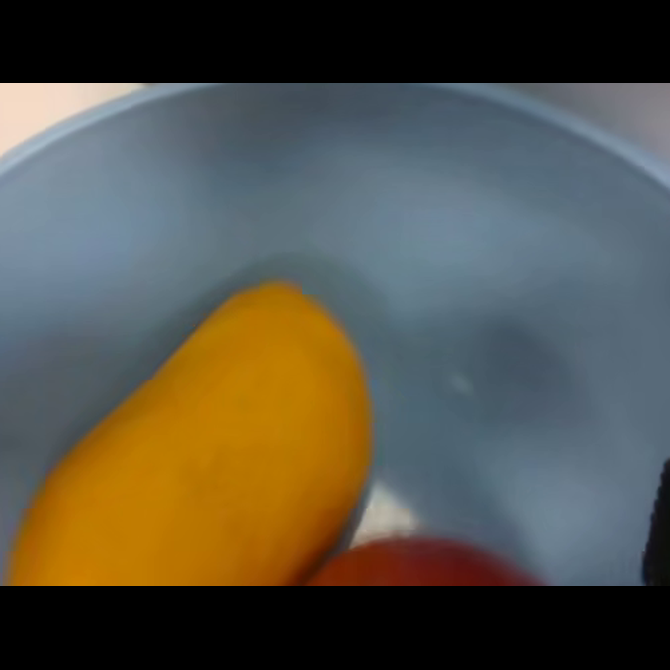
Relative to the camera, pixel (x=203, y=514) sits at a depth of 0.166 m.
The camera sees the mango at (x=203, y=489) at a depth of 0.167 m.
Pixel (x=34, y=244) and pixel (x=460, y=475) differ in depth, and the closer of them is pixel (x=34, y=244).
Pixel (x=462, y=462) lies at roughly 0.222 m from the camera.
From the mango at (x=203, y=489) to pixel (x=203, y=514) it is 0.005 m.
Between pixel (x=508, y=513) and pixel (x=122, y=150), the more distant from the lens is pixel (x=508, y=513).
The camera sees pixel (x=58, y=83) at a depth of 0.289 m.
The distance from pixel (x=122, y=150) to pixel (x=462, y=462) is 0.119 m.
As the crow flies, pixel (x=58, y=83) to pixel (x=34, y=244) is 0.129 m.
